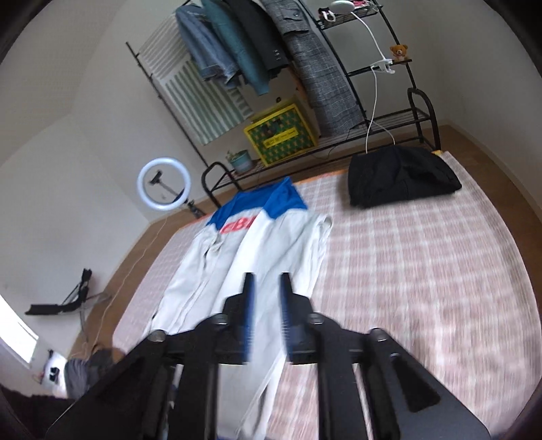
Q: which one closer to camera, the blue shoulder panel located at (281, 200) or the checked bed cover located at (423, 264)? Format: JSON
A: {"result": "checked bed cover"}
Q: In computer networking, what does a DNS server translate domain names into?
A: IP addresses
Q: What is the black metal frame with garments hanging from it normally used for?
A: It is used for hanging and storing clothes.
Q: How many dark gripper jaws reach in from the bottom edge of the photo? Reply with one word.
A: Two
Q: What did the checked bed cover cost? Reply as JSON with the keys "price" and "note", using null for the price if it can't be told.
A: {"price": null, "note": "The photo doesn't show what the bed cover cost."}
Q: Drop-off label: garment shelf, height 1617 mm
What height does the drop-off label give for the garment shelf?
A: 1617 mm
